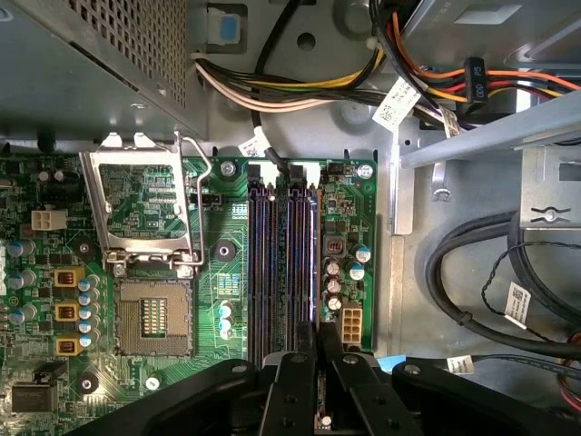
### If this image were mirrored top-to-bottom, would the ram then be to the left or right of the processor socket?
Right.

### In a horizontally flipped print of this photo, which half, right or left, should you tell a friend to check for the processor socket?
Right.

